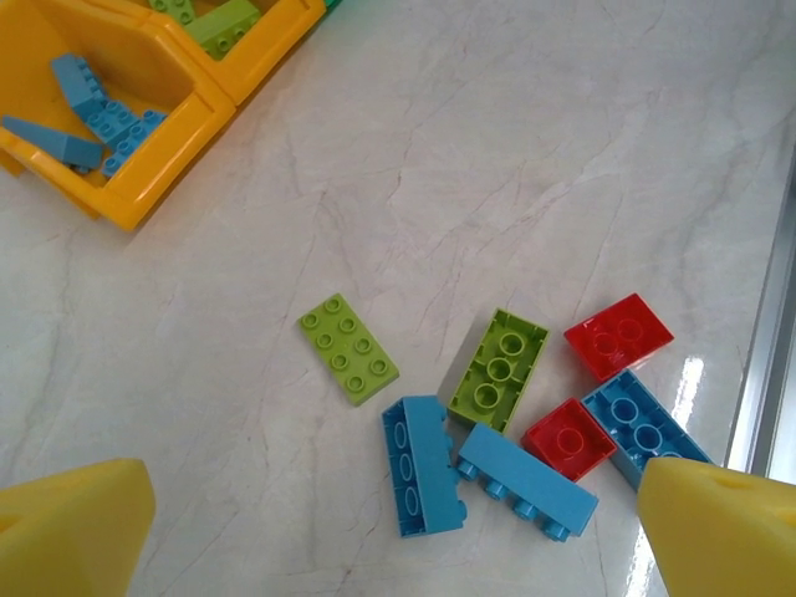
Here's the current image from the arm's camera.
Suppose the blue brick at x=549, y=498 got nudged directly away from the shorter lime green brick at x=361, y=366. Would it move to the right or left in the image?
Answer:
right
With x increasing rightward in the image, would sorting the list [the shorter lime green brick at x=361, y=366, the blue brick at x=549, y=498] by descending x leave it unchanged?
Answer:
no
